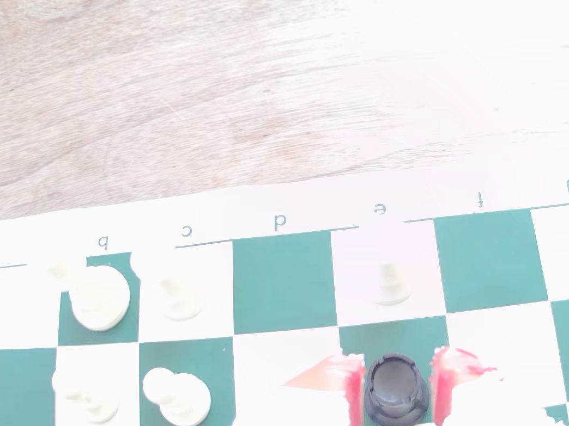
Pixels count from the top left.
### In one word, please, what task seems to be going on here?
Chess

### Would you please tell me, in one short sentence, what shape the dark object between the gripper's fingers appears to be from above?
It appears round, with a notched rim.

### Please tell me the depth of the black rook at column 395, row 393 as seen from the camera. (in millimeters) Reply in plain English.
Close to 189 millimetres.

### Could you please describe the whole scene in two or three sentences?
A green and white chessboard with letters along its edge lies on a pale wooden surface, and several white pieces stand on its left side, with another near the middle. At the bottom of the photo, reddish-pink gripper fingers are on either side of a dark piece with a notched rim. The lighting is very bright, so parts of the photo look washed out.

